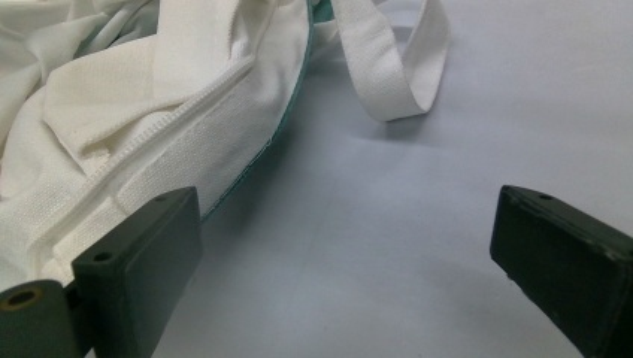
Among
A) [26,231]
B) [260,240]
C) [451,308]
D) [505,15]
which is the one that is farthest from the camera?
[505,15]

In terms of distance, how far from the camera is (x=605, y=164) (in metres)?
0.14

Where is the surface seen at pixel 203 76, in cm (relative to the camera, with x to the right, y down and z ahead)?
(-5.0, -4.5, 14.3)

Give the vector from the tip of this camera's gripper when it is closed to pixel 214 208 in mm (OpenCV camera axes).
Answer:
(-45, 4, 4)

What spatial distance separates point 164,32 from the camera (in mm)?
165

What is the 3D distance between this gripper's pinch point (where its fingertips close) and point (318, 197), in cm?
5.0

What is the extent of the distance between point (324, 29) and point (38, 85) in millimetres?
170

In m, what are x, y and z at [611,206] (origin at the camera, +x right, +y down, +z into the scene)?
(0.117, 0.011, 0.128)

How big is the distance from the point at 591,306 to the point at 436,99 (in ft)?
0.42

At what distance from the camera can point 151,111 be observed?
0.12 meters

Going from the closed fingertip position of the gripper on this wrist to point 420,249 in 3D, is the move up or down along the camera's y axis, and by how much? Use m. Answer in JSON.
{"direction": "down", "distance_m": 0.024}

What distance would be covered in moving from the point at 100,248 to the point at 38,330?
16 millimetres

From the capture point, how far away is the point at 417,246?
13.9cm

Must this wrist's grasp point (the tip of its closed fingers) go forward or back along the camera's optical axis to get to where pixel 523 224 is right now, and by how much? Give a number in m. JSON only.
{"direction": "back", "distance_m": 0.035}

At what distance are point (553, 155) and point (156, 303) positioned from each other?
0.16 m

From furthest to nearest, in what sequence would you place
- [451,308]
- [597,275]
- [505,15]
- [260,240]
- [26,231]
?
1. [505,15]
2. [260,240]
3. [451,308]
4. [26,231]
5. [597,275]

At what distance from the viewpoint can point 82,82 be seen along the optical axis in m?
0.16

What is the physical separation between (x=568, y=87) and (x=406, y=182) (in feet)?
0.30

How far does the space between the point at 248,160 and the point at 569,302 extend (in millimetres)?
105

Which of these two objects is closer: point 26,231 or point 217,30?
point 26,231

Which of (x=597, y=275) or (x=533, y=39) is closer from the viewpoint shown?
(x=597, y=275)

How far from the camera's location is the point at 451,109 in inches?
6.52

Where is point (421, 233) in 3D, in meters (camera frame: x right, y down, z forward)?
(0.046, 0.024, 0.141)

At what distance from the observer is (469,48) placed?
18.2 centimetres

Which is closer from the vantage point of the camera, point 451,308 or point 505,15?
point 451,308

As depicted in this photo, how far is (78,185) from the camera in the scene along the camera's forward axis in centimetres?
10.1

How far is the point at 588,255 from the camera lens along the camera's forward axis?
0.06 meters
